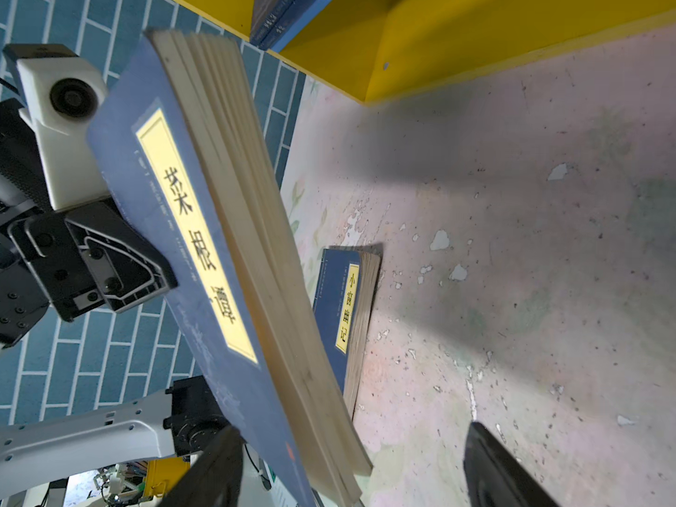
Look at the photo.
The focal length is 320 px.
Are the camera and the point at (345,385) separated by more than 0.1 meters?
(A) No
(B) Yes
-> (B)
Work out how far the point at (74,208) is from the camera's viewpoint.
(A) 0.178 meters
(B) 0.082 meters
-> (A)
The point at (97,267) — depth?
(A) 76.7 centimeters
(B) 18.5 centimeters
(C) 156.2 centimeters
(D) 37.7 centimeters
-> (B)
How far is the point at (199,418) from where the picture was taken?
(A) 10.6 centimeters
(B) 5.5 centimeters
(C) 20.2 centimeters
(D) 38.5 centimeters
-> (D)
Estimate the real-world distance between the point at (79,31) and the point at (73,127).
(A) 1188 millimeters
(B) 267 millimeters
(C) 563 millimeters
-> (C)
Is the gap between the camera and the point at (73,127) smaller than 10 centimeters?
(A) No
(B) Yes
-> (A)
